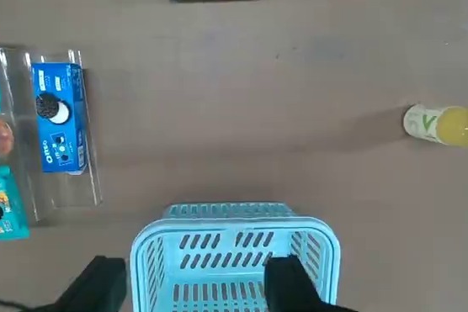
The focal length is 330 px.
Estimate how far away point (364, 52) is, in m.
0.611
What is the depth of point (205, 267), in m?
0.688
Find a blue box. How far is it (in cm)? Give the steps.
Location: (58, 81)
Edge pixels: (56, 63), (65, 171)
Span in the image = √((65 - 56)² + (171 - 63)²) = 108 px
Physical span ≈ 17.4 cm
Distance = focal length · physical span / span in the image = 330 · 17.4 / 108 = 53.2 cm
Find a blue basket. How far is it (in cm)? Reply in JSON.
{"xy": [198, 259], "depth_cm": 68.3}
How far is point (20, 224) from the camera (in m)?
0.531
